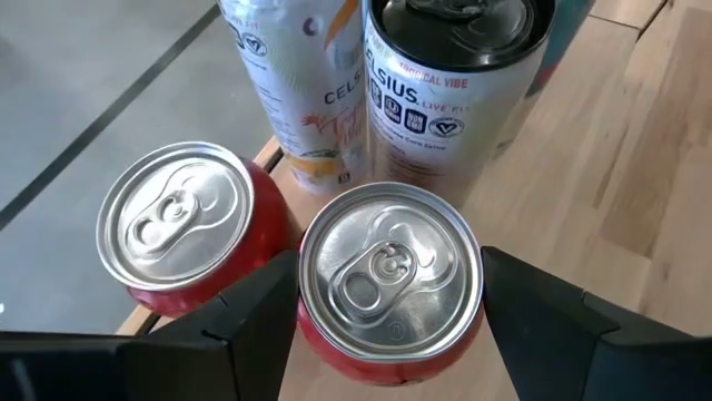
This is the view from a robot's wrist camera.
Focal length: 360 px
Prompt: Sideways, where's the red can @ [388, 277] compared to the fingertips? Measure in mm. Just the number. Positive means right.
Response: -2

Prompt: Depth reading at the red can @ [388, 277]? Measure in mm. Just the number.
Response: 99

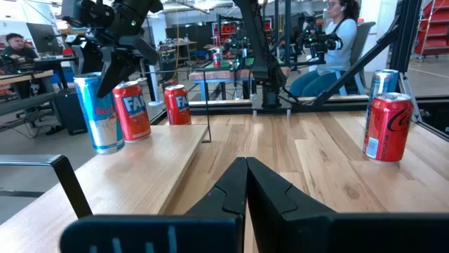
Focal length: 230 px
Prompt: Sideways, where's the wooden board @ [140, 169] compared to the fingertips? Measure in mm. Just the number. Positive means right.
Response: -157

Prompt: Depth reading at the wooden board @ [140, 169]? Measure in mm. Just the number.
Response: 387

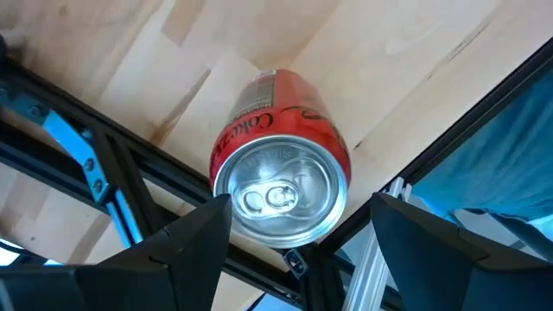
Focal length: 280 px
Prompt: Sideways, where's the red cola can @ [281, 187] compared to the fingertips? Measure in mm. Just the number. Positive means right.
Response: -9

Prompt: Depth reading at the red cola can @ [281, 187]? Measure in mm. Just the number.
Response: 109

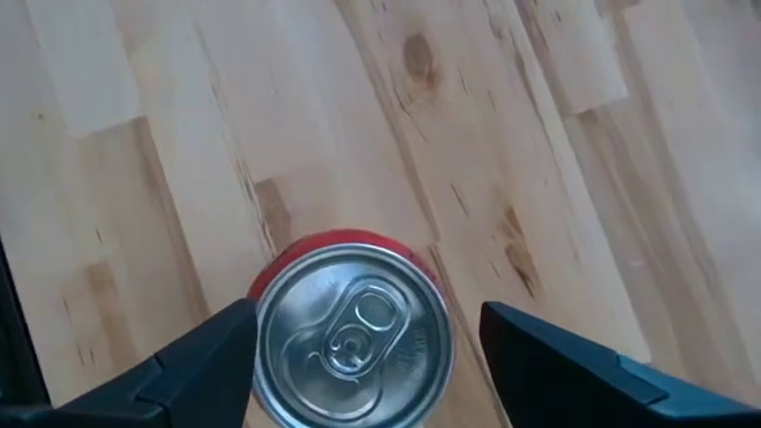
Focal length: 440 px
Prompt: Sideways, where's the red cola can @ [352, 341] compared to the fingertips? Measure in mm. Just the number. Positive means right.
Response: -7

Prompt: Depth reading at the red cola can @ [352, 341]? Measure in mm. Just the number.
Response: 116

